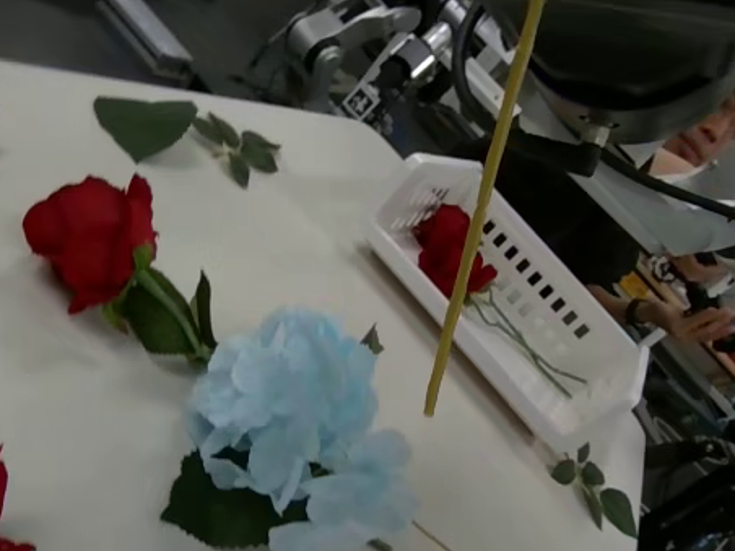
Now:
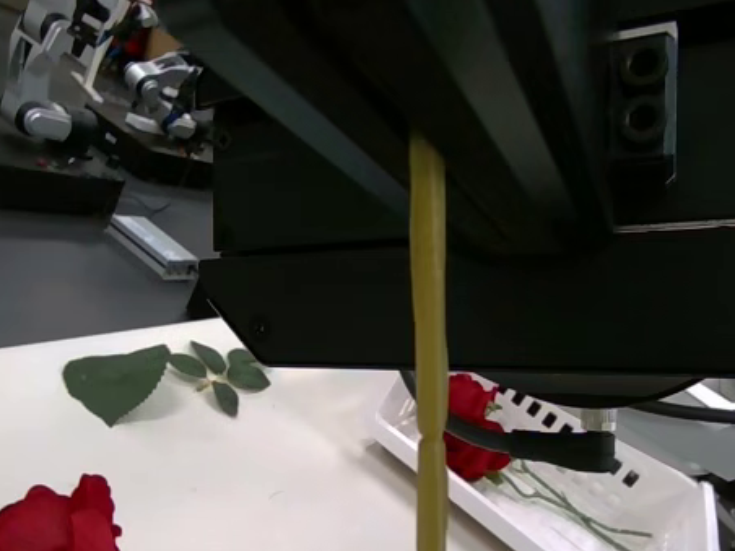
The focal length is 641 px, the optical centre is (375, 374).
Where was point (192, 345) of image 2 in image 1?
[210, 116]
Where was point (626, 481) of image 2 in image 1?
[577, 333]
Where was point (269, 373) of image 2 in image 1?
[278, 158]
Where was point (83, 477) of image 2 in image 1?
[135, 176]
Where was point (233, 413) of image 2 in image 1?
[244, 185]
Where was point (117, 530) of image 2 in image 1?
[155, 233]
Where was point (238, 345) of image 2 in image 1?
[251, 127]
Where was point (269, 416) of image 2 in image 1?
[275, 197]
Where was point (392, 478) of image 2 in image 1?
[376, 278]
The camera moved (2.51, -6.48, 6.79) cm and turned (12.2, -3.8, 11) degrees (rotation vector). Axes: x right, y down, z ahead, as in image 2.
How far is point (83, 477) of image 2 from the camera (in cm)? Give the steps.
Same point in image 1: (135, 176)
Lens distortion: small
With the camera's turn undone = (135, 176) rotated by (-12.2, 3.8, -11) degrees = (171, 362)
Parallax in y = 362 − 477 = -115 px
Pixels from centre = 362 − 374 = -12 px
Depth = (focal length × move down − pixels from centre × move ahead) / parallax = (641 × (-6.48) − (-12) × 6.79) / (-115) = (-4153.68 − (-81.48)) / (-115) = -4072.2 / (-115) = 35.4 cm
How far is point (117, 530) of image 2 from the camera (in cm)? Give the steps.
Same point in image 1: (155, 233)
Lens distortion: small
With the camera's turn undone = (155, 233) rotated by (-12.2, 3.8, -11) degrees = (196, 411)
Parallax in y = 411 − 530 = -119 px
Pixels from centre = 411 − 374 = 37 px
Depth = (focal length × move down − pixels from centre × move ahead) / parallax = (641 × (-6.48) − 37 × 6.79) / (-119) = (-4153.68 − 251.23) / (-119) = -4404.91 / (-119) = 37.0 cm
